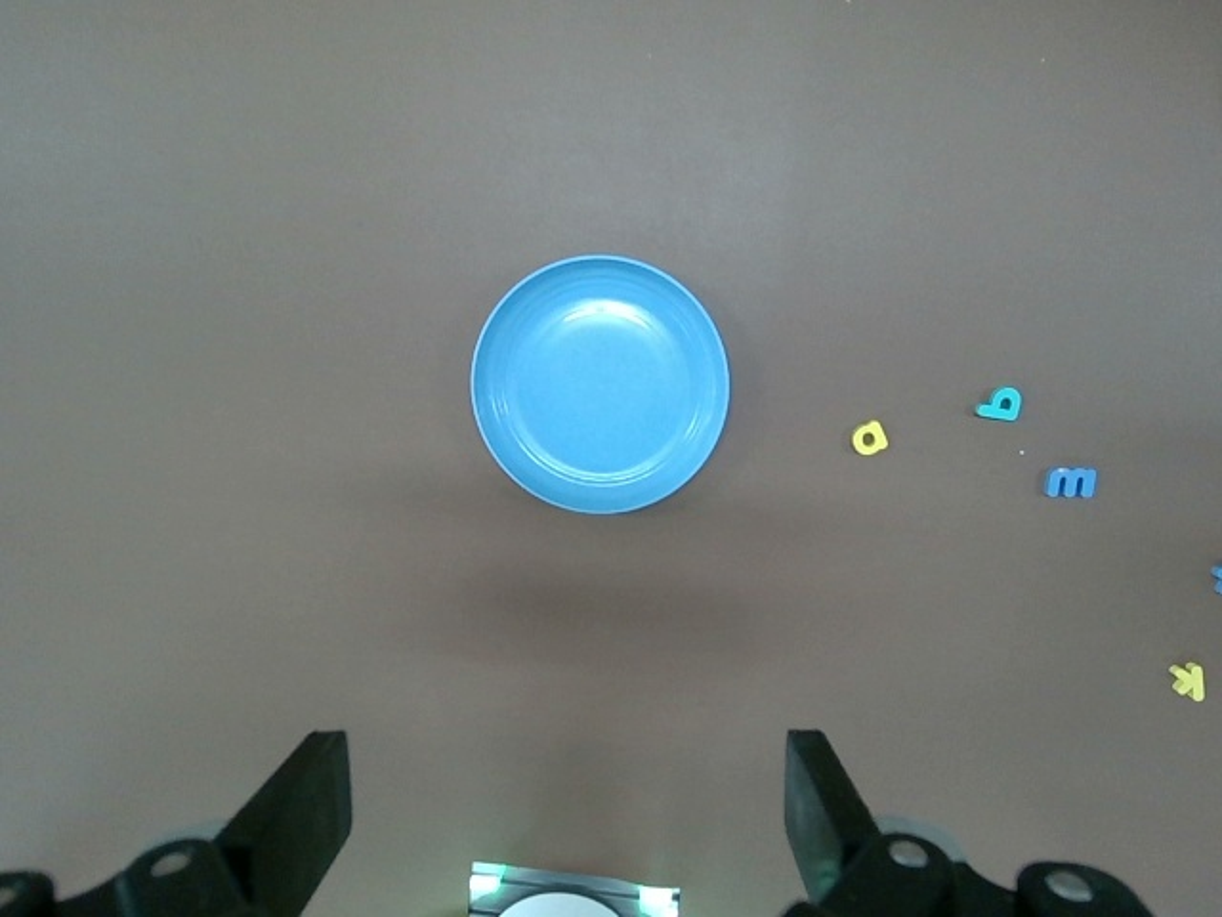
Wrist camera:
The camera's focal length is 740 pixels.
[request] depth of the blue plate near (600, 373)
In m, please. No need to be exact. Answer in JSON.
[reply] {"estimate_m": 0.58}
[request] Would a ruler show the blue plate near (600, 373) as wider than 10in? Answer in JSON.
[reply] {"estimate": false}
